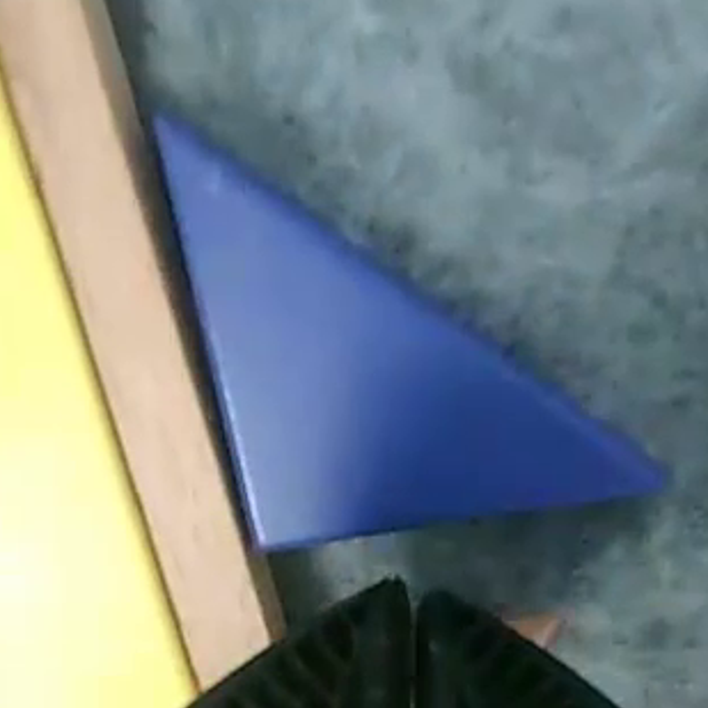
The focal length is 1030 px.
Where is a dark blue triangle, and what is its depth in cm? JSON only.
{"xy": [376, 415], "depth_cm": 11.4}
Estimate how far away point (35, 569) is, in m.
0.118
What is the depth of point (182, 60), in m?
0.112
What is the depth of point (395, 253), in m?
0.117
